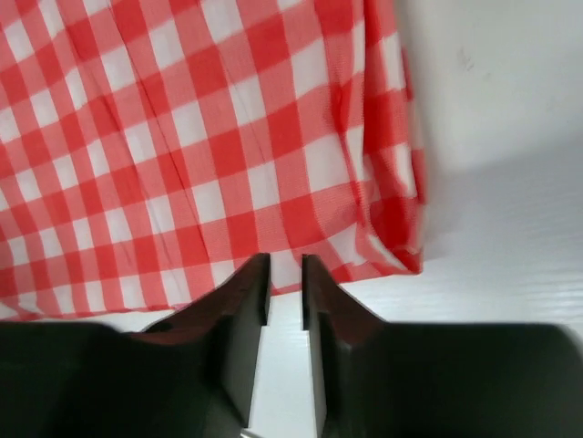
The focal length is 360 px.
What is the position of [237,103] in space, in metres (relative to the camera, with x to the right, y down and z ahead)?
(-0.047, -0.085, 0.269)

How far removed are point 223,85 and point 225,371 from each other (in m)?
0.235

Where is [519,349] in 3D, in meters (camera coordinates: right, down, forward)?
(0.020, 0.012, 0.032)

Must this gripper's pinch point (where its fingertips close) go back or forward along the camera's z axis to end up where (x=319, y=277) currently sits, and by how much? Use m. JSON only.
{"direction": "back", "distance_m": 0.035}

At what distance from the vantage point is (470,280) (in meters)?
0.236

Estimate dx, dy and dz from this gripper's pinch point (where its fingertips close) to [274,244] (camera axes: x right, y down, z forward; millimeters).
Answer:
(-12, 1, 114)

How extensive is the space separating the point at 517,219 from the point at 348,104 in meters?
0.128

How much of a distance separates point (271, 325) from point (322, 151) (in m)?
0.153

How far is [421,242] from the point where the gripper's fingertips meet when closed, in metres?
0.113

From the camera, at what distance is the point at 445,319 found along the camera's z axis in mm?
248

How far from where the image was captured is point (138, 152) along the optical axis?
31.1cm

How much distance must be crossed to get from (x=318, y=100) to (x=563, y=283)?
0.193 m

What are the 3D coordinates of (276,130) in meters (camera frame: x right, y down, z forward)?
(-0.017, -0.062, 0.260)

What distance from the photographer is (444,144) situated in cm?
22.5

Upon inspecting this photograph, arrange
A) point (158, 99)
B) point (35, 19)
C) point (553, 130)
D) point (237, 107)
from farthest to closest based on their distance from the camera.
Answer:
point (35, 19), point (158, 99), point (237, 107), point (553, 130)

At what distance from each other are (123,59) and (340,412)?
326mm

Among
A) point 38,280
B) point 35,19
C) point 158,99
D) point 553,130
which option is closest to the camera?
point 553,130

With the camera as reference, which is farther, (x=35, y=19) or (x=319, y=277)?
(x=35, y=19)

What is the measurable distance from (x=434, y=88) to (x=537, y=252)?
0.119 m

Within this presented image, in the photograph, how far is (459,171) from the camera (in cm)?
22.5

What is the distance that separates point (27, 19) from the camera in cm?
32.7

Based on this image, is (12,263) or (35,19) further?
(12,263)

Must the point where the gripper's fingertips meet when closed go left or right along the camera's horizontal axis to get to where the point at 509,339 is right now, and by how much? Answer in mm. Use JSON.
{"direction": "right", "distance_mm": 25}

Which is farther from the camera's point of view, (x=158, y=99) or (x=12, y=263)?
(x=12, y=263)

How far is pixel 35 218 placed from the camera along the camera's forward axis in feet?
1.270

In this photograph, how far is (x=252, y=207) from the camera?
271 millimetres

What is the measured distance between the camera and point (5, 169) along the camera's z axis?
0.385 meters
